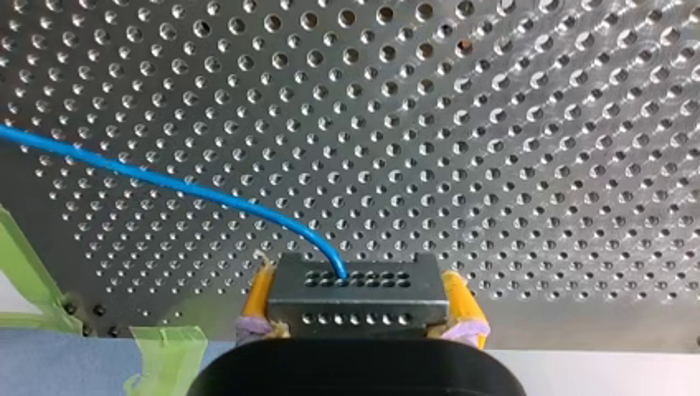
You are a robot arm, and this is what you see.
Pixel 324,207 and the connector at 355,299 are 22.8 cm apart.
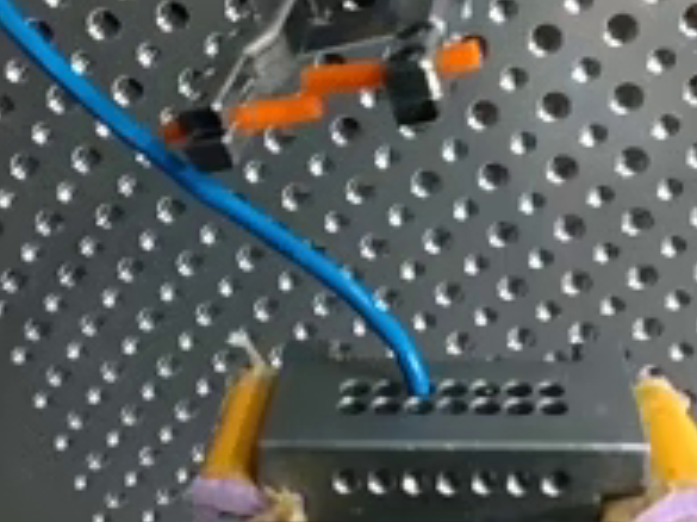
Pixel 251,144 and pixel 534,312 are 10.2 cm apart.
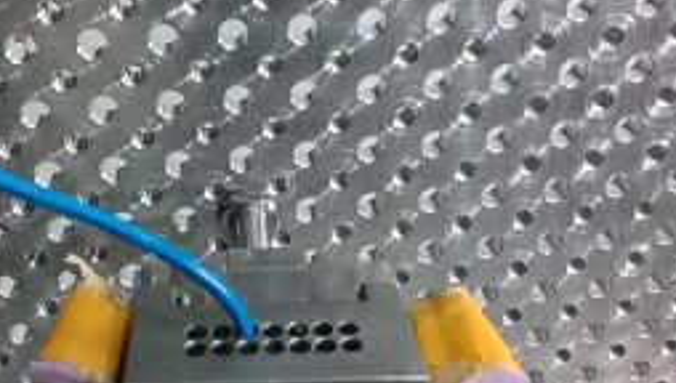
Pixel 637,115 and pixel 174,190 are 14.5 cm apart.
